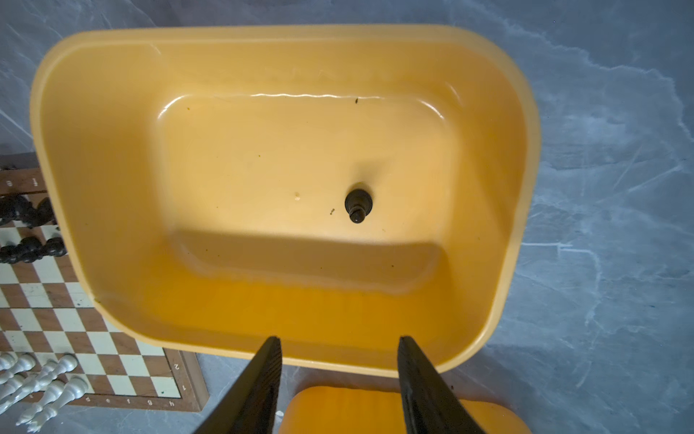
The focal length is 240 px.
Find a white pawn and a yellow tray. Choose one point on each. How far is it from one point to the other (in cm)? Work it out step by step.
White pawn: pixel (76, 387), depth ≈ 25.0 cm
Yellow tray: pixel (208, 137), depth ≈ 17.9 cm
Difference in the image plane ≈ 28.2 cm
Depth difference = 25.0 - 17.9 = 7.1 cm
Total distance = √(difference in the image plane² + depth difference²) = √(28.2² + 7.1²) = 29.1 cm
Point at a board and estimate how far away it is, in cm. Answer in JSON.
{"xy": [133, 374], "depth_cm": 24.4}
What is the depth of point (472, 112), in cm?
13.2
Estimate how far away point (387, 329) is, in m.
0.16
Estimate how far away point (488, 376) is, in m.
0.21
